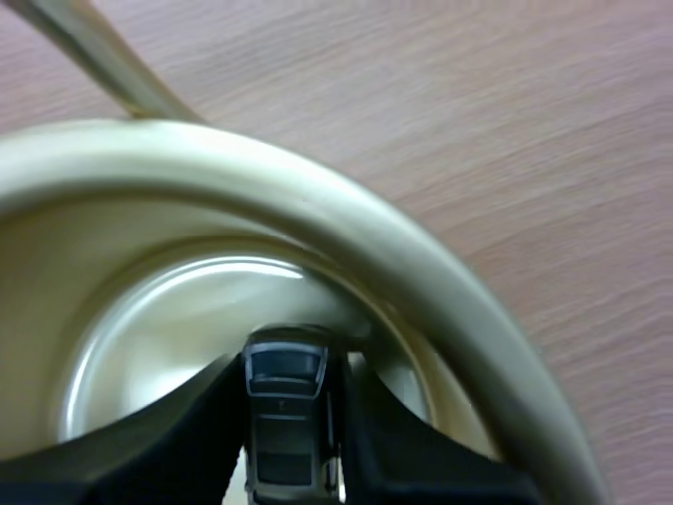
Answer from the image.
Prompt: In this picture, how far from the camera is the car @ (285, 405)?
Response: approx. 10.1 centimeters

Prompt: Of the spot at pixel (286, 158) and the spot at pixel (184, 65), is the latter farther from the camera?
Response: yes

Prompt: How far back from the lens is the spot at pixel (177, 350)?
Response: approx. 13.6 centimeters

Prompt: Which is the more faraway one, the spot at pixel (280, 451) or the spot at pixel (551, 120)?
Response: the spot at pixel (551, 120)

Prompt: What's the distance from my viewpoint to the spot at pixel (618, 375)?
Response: approx. 12.5 centimeters

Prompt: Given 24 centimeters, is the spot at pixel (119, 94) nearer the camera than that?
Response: yes

